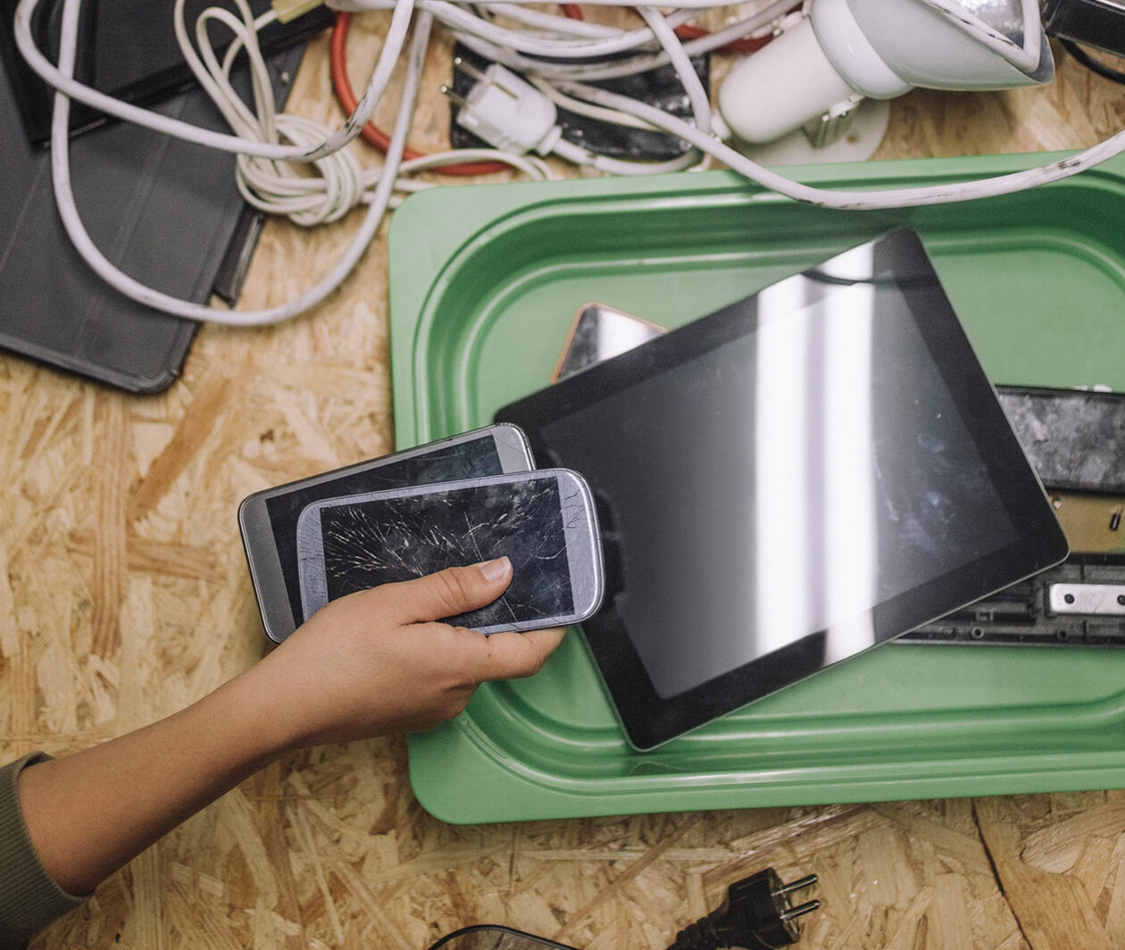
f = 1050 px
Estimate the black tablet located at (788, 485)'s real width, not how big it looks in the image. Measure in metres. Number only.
0.202
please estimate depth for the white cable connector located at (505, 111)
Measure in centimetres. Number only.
56.1
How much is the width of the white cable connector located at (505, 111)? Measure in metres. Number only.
0.038
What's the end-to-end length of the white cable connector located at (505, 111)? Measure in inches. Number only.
2.7
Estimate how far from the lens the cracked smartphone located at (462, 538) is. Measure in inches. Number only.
19.2
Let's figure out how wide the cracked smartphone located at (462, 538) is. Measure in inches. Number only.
2.7
